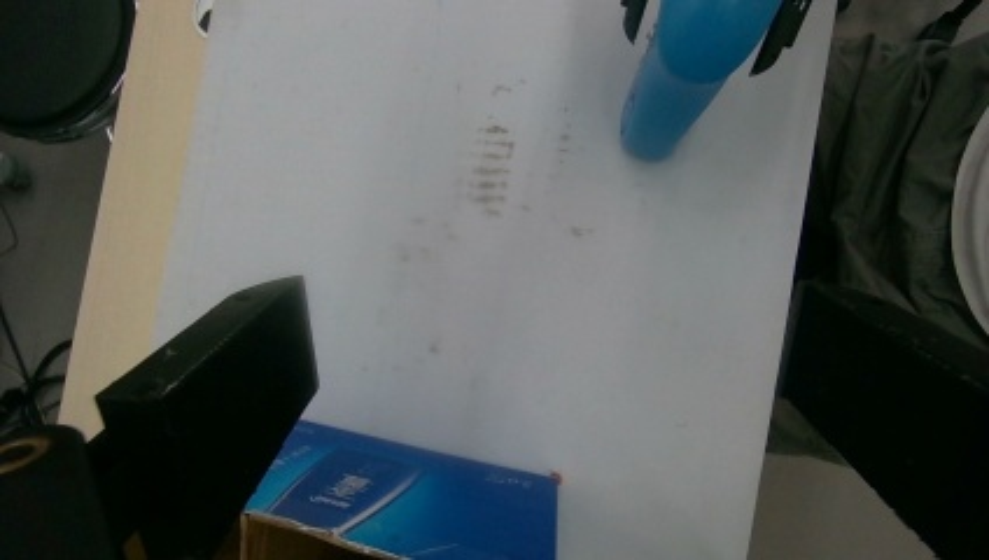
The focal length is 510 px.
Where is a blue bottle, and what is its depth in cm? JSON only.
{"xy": [710, 31], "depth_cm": 22.7}
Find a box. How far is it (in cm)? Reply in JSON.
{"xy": [362, 495], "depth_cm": 29.4}
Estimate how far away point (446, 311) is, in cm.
40.1
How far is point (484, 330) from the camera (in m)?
0.397
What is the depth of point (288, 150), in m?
0.423
